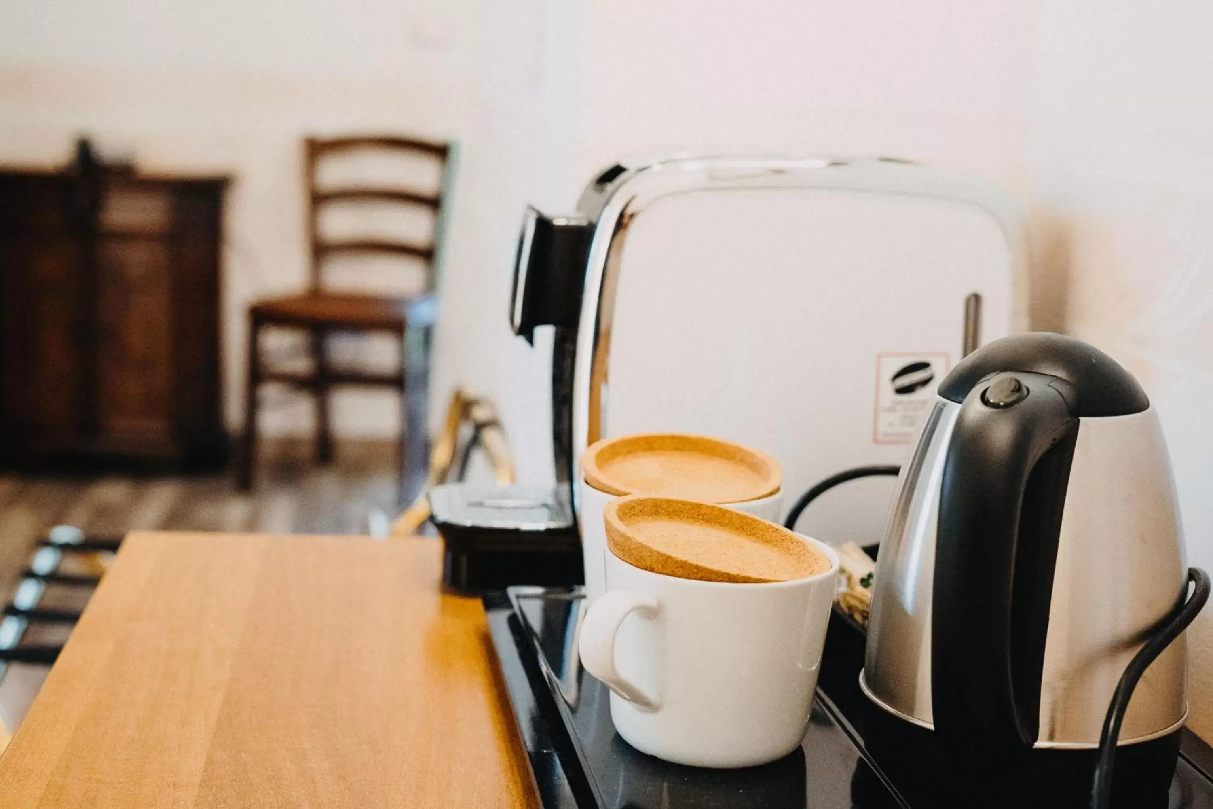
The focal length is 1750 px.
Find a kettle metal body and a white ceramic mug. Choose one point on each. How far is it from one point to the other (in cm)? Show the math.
Kettle metal body: at (1029, 555), depth ≈ 74.7 cm
White ceramic mug: at (710, 661), depth ≈ 77.4 cm
Gap in the image plane ≈ 14.3 cm
Depth gap = 77.4 - 74.7 = 2.7 cm
Total distance = √(gap in the image plane² + depth gap²) = √(14.3² + 2.7²) = 14.6 cm
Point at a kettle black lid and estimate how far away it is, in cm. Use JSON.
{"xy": [1053, 361], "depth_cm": 75.9}
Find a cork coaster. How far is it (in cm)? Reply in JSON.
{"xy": [707, 542], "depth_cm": 82.2}
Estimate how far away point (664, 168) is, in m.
1.033
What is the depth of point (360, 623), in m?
1.018
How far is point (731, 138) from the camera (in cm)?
117.2
